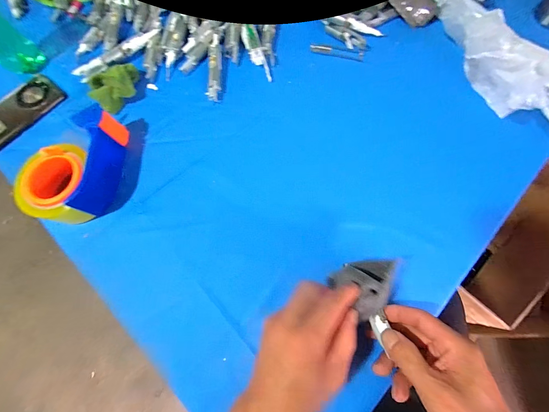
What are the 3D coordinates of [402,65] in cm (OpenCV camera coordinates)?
(22.1, -24.2, 42.0)

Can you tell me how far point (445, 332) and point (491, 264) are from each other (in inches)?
24.99

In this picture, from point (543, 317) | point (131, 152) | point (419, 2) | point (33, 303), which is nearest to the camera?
point (131, 152)

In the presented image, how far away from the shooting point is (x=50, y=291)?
3.375 ft

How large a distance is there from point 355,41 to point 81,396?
4.276 ft

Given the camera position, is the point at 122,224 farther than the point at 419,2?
No

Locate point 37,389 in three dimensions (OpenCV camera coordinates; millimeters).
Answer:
(-817, 632, 838)

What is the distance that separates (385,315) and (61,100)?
1.895 ft

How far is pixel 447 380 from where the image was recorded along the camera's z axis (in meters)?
0.21

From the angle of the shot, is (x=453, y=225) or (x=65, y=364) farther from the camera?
(x=65, y=364)

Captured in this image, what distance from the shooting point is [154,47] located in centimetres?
42.1

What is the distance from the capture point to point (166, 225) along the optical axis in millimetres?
350

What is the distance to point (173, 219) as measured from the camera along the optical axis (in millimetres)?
354

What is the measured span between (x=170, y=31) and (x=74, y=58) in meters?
0.18

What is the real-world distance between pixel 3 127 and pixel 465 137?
74.2cm

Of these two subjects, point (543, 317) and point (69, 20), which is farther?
point (543, 317)

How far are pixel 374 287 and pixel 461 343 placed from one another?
0.09 m

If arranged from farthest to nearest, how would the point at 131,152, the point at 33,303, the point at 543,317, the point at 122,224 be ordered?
the point at 33,303 > the point at 543,317 > the point at 131,152 > the point at 122,224

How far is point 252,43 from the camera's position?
0.41 m

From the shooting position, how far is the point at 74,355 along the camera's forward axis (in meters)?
0.88

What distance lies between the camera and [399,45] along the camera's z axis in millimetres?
426

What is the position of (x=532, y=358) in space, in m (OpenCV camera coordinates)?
(0.909, 0.537, 0.857)

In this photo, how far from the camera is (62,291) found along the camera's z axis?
1.05m
